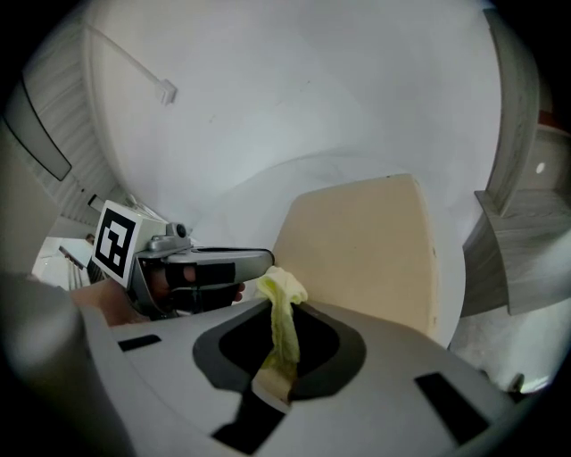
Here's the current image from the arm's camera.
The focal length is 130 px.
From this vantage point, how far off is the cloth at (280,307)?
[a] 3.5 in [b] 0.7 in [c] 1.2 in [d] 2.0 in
a
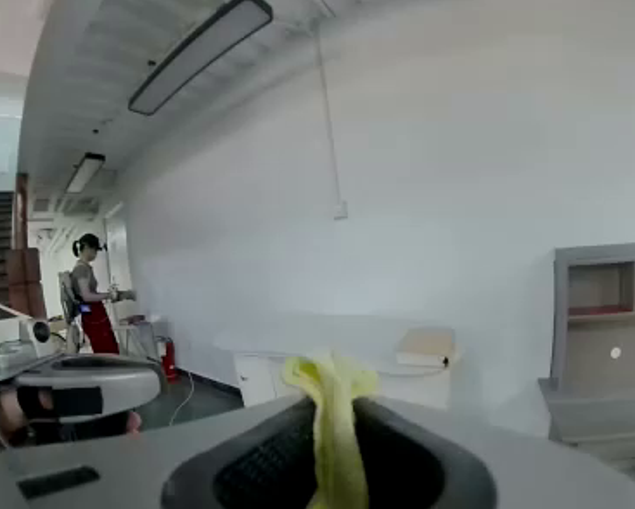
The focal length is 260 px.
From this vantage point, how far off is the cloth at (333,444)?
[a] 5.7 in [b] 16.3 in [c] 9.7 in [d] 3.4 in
d
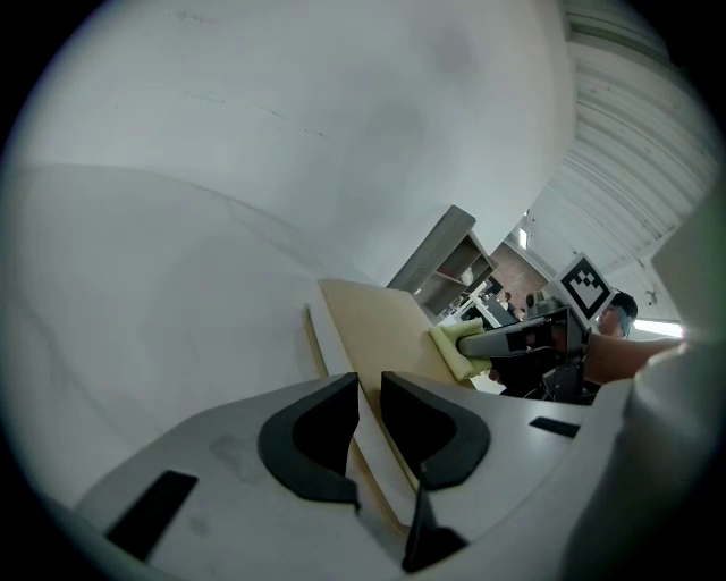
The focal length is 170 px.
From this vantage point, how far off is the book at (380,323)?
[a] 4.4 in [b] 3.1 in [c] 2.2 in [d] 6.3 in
d
